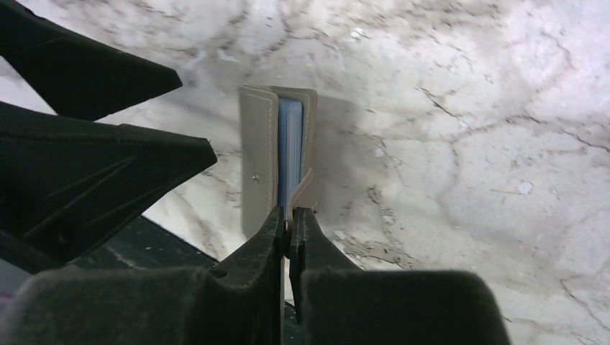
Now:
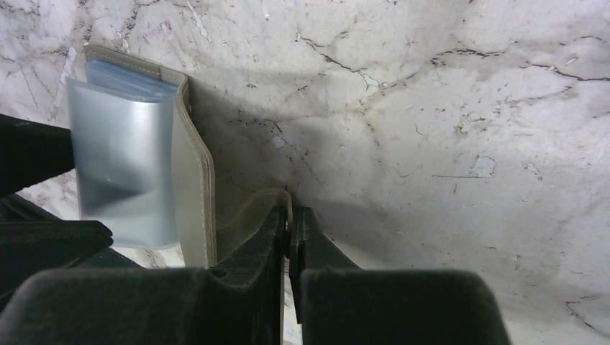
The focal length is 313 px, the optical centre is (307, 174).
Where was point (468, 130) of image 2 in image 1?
[520, 164]
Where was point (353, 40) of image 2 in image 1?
[458, 97]
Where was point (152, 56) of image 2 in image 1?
[286, 73]
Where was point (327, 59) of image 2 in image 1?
[436, 105]
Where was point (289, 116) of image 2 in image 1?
[394, 136]
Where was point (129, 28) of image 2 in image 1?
[272, 50]
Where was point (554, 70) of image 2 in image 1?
[576, 137]
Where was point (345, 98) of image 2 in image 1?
[442, 131]
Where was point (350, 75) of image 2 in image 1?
[449, 117]
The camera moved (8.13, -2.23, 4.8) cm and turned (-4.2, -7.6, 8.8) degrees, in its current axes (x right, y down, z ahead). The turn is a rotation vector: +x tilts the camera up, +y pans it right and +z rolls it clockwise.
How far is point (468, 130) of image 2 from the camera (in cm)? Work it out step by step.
Match in image 1: (520, 164)
Lens distortion: small
With the camera's turn undone = (520, 164) rotated by (4.2, 7.6, -8.8) degrees = (583, 99)
Disparity in x = 583 − 468 = 115 px
Pixels from centre = 583 − 307 = 276 px
Depth = (focal length × move right − pixels from centre × move ahead) ÷ disparity = (313 × 8.13 − 276 × 4.8) ÷ 115 = (2544.69 − 1324.8) ÷ 115 = 1219.89 ÷ 115 = 10.6 cm
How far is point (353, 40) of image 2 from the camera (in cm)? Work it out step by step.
Match in image 1: (458, 97)
Lens distortion: small
With the camera's turn undone = (458, 97) rotated by (4.2, 7.6, -8.8) degrees = (500, 37)
Disparity in x = 500 − 353 = 147 px
Pixels from centre = 500 − 307 = 193 px
Depth = (focal length × move right − pixels from centre × move ahead) ÷ disparity = (313 × 8.13 − 193 × 4.8) ÷ 147 = (2544.69 − 926.4) ÷ 147 = 1618.29 ÷ 147 = 11.0 cm
